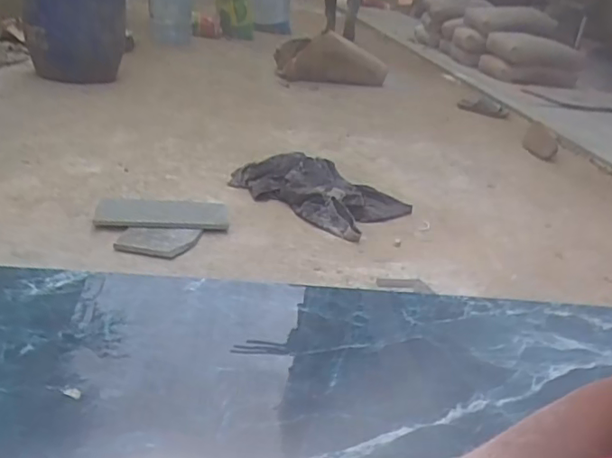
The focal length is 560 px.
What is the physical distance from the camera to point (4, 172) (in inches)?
57.19

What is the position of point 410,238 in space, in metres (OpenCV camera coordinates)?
(0.266, 0.024, 1.425)

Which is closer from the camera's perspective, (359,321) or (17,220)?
(359,321)

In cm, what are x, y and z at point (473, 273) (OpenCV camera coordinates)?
(39.8, 10.6, 132.4)

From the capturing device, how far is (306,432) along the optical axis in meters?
0.644

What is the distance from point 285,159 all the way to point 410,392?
0.954 m

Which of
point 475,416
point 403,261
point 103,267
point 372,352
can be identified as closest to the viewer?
point 475,416

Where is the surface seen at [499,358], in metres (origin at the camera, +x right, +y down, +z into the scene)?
(0.287, 0.192, 0.825)

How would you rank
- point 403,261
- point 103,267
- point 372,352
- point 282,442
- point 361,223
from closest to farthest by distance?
1. point 282,442
2. point 372,352
3. point 103,267
4. point 403,261
5. point 361,223

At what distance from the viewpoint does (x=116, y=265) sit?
1.153 metres

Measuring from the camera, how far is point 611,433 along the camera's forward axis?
40.0 cm

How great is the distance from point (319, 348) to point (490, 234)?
2.864 ft

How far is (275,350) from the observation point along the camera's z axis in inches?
30.29

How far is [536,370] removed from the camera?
815mm

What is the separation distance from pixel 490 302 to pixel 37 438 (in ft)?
2.336

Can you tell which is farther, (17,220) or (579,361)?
(17,220)

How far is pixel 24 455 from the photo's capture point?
0.573 metres

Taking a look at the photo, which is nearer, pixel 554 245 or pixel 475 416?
pixel 475 416

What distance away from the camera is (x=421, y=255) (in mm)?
1350

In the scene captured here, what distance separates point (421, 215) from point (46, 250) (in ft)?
3.160

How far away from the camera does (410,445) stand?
0.649m

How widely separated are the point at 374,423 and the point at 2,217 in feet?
3.179

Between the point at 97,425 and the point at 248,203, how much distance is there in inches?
36.27
